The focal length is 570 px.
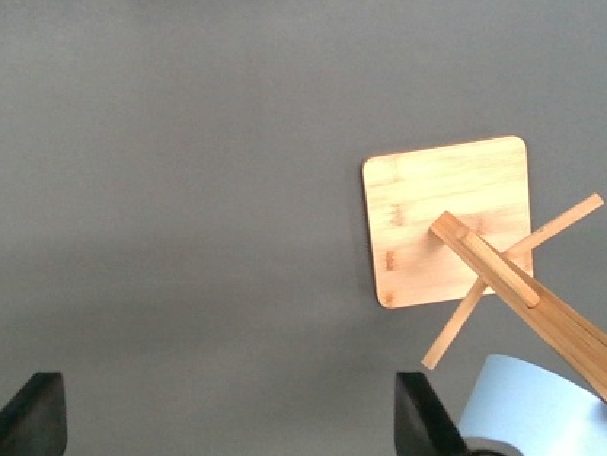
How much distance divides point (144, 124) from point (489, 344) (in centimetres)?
43.0

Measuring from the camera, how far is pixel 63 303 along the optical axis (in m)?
0.58

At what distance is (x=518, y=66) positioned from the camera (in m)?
0.55

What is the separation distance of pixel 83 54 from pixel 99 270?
0.22 meters

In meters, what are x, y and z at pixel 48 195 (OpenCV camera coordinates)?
(-0.259, -0.032, 0.552)

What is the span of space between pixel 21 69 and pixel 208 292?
11.47 inches

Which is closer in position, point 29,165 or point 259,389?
point 29,165

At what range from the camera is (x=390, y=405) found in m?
0.64

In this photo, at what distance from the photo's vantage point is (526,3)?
1.769 feet

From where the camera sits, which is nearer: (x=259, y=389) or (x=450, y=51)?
(x=450, y=51)

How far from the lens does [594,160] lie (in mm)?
585

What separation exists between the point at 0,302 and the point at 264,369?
29.1 centimetres

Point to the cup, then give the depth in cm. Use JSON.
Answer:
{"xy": [536, 417], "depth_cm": 29.5}

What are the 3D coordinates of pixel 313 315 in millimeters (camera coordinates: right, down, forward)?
(10, 92, 607)

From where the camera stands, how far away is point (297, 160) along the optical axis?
56.2 cm

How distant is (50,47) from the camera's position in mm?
514

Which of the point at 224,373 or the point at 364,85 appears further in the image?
the point at 224,373

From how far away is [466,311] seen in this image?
45.1 cm
